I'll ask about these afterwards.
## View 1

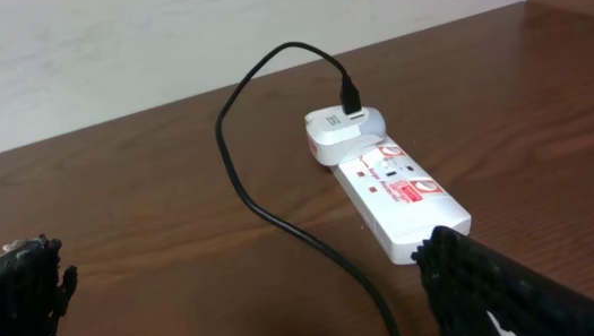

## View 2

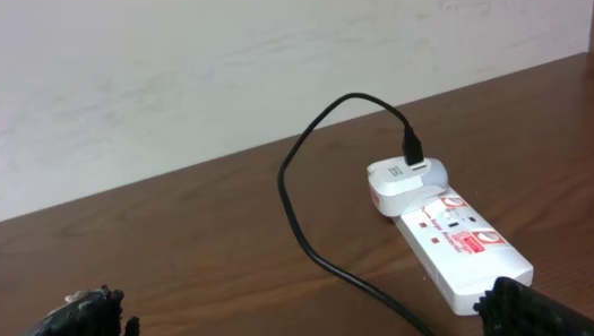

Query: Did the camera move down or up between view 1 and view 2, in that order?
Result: up
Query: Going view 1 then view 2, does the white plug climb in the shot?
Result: no
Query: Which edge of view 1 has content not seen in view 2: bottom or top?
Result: bottom
